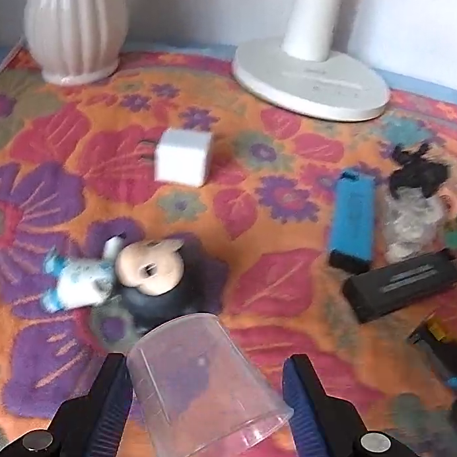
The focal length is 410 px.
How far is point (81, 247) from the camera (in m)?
0.203
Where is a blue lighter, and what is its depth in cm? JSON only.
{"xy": [354, 222], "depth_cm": 22.2}
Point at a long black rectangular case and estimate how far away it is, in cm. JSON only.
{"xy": [401, 284], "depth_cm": 19.5}
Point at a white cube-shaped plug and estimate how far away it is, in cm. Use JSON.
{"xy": [184, 157], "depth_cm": 23.0}
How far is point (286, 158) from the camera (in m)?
0.275
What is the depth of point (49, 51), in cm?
29.3
